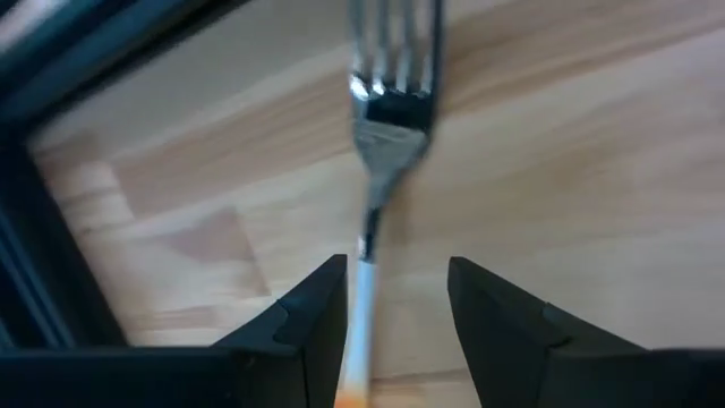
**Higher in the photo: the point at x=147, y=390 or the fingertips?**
The fingertips

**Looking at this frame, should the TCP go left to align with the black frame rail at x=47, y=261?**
Yes

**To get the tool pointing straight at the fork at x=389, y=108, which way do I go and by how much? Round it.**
0 centimeters left; 5 centimeters up

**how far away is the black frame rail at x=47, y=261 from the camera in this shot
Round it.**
17 centimeters

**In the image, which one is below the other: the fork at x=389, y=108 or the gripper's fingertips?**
The gripper's fingertips

